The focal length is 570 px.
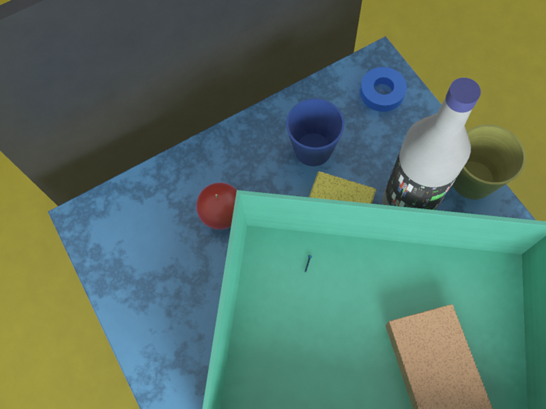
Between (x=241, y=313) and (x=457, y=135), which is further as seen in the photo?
(x=241, y=313)

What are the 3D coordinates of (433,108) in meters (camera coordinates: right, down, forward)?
(0.252, -0.150, 0.899)

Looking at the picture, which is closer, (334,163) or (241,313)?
(241,313)

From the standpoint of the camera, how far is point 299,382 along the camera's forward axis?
75.1 cm

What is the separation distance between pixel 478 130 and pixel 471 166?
0.078m

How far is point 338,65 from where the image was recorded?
0.933 m

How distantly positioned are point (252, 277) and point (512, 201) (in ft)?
1.292

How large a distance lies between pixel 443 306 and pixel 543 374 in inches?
5.47

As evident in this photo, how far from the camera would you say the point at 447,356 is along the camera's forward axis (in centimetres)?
72.4

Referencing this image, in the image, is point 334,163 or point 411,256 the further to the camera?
point 334,163

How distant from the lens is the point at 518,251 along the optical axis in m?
0.798

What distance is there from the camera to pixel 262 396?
74.6 cm

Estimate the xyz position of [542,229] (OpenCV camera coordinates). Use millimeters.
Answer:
(333, 31, 711)

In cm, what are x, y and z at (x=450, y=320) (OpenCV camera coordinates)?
(22.9, 15.0, 74.1)

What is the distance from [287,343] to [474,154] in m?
0.387

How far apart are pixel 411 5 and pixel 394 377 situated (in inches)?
59.97

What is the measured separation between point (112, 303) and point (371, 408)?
37.6 cm

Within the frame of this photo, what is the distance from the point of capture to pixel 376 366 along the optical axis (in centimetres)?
75.5

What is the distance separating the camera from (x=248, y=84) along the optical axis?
1.019m

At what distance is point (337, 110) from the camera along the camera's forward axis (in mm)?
811

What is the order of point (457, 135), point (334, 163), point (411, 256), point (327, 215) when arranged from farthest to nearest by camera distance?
point (334, 163) > point (411, 256) > point (327, 215) > point (457, 135)

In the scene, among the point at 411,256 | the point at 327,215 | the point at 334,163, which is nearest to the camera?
the point at 327,215

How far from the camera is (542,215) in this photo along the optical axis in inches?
64.97
